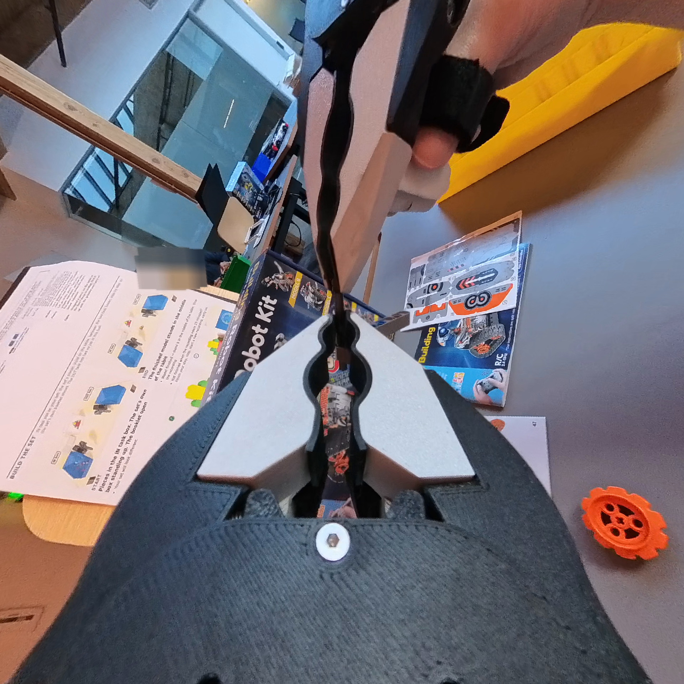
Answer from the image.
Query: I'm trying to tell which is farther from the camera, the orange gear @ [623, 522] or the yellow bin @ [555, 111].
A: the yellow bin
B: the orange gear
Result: A
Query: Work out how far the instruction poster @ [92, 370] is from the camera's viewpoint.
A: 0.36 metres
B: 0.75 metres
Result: A
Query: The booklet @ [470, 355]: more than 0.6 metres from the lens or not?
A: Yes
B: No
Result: B
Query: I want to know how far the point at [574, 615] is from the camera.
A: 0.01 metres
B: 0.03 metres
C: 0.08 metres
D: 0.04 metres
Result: D
